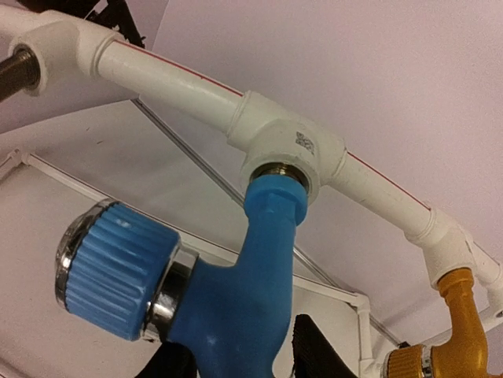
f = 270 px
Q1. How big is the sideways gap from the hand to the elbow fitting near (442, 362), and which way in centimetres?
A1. 11.7 centimeters right.

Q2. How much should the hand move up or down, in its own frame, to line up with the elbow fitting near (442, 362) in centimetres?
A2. 5.5 centimeters down.

